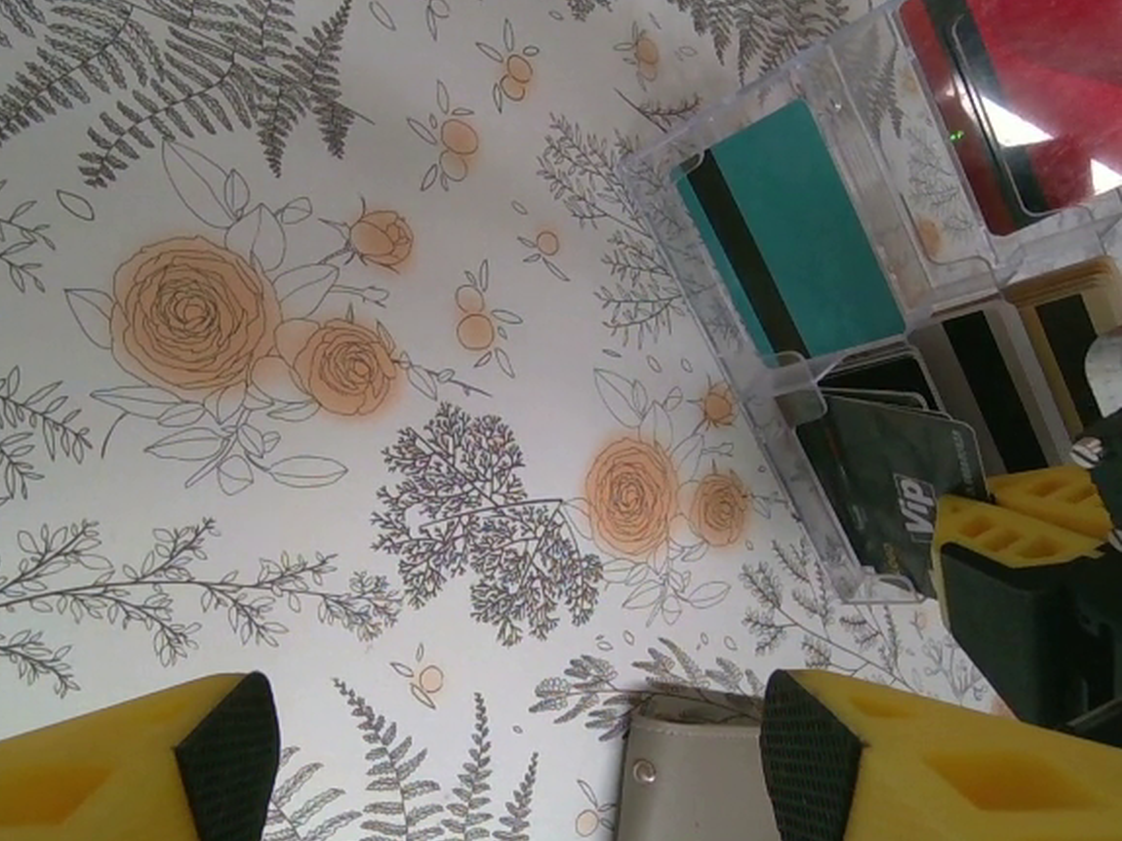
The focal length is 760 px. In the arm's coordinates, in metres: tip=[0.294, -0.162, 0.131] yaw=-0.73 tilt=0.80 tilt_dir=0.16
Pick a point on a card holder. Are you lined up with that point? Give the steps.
Card holder: pixel (703, 808)
Spot straight below the gripper: (264, 621)
Offset right in the image ~ 0.135 m
Offset up in the image ~ -0.067 m
Image right, in the arm's axes = (cos(yaw), sin(yaw)) = (cos(-0.73), sin(-0.73)) = (0.745, -0.667)
Image up, in the arm's axes = (-sin(yaw), cos(yaw)) = (0.667, 0.745)
Move = offset right * image right + offset up * image up = 0.135 * (0.745, -0.667) + (-0.067) * (0.667, 0.745) = (0.056, -0.140) m
Goal = tip + move = (0.294, -0.162) + (0.056, -0.140) = (0.350, -0.302) m
Length of the move = sqrt(0.056**2 + (-0.140)**2) = 0.151 m
Lined up (within 0.02 m)? 0.151 >= 0.02, so no
